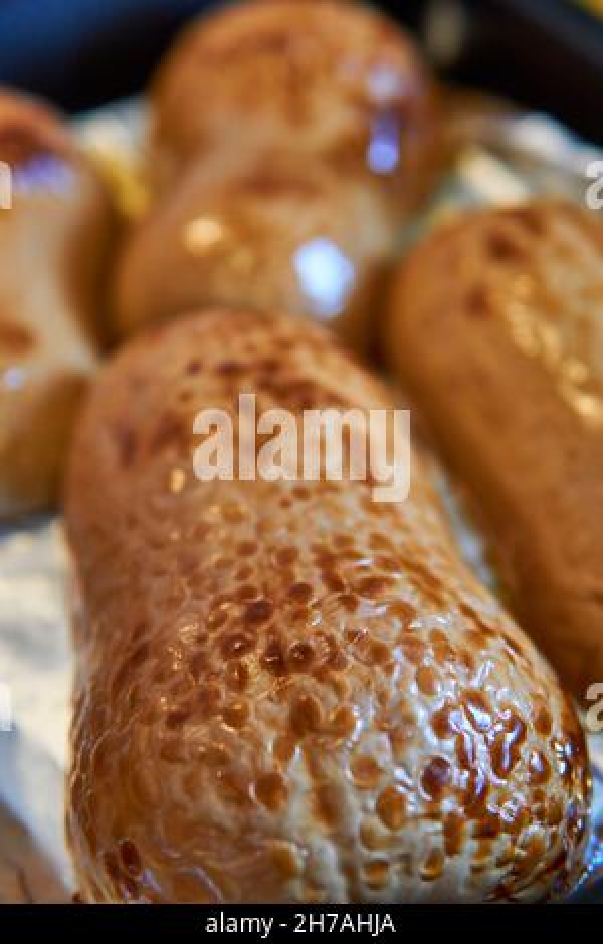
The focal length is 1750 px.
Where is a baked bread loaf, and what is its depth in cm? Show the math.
Location: (292, 663)
Edge pixels: (107, 370), (457, 900)
Apparent span = √((457 − 107)² + (900 − 370)²) = 635 px
Real span ≈ 12.0 cm
Distance from the camera = focal length × real span / apparent span = 1750 × 12.0 / 635 = 33.1 cm
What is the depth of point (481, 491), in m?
0.395
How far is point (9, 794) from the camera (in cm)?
36.8
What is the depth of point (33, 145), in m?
0.455
